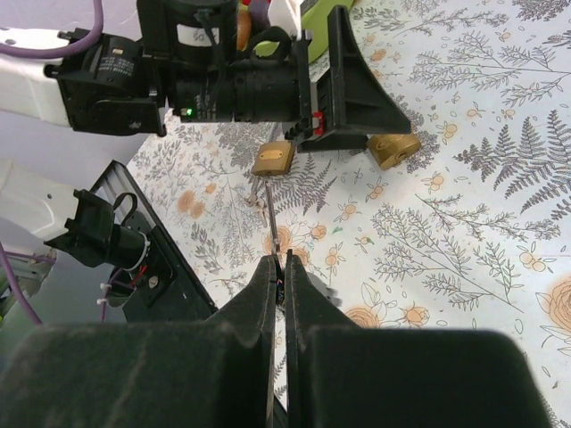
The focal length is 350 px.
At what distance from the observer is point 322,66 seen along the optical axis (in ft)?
1.679

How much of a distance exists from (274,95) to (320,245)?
0.554 feet

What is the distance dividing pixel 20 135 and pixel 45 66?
0.516 meters

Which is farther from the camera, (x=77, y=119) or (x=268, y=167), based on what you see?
(x=268, y=167)

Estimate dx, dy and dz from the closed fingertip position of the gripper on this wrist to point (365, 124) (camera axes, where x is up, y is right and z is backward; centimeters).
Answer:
(10.0, 7.0, -15.2)

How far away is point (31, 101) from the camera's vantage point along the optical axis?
0.906 ft

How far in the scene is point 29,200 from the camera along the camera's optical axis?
41.8 centimetres

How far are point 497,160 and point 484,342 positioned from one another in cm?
34.3

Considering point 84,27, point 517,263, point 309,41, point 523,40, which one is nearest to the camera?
point 517,263

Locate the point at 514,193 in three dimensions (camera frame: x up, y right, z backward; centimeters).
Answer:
(2.1, 19.8, -30.1)

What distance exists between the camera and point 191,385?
3.1 cm

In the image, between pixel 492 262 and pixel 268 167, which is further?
pixel 268 167

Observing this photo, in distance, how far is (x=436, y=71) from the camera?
396 mm

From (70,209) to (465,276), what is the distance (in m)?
0.466

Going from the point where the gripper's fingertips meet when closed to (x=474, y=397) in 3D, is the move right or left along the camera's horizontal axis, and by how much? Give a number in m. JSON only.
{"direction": "right", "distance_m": 0.018}

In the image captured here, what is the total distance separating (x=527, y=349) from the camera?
25.5 cm

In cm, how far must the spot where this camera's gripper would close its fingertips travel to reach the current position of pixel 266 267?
2.4

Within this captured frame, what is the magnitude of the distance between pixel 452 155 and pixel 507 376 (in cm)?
35.5

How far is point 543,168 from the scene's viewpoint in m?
0.296

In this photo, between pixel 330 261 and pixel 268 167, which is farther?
pixel 268 167

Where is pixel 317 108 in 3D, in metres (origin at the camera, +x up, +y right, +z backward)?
(0.097, 0.028, -0.309)

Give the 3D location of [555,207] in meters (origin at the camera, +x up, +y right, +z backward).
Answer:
(0.009, 0.218, -0.280)

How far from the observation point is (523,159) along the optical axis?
0.308m

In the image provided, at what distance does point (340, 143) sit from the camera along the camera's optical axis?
0.400 meters

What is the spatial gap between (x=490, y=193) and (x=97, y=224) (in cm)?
47.5

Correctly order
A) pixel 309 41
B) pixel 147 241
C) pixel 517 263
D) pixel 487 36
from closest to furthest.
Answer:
pixel 517 263 → pixel 309 41 → pixel 487 36 → pixel 147 241

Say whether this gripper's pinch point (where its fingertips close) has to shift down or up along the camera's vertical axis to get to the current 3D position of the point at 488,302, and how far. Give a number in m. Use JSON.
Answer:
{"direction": "down", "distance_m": 0.049}
